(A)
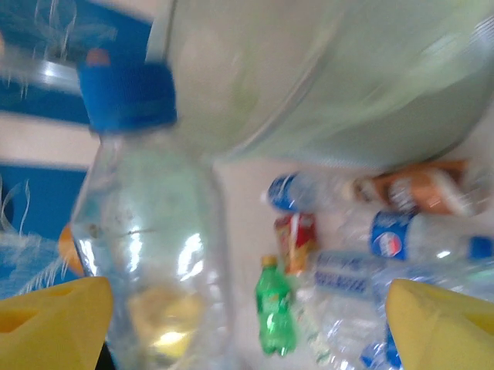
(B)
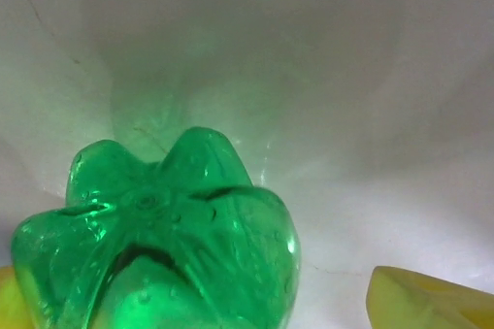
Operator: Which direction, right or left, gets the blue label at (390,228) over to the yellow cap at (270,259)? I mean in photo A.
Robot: left
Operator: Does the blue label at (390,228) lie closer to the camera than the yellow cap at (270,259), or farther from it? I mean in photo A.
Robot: closer
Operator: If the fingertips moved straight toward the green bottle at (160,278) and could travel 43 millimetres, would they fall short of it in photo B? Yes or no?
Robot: no
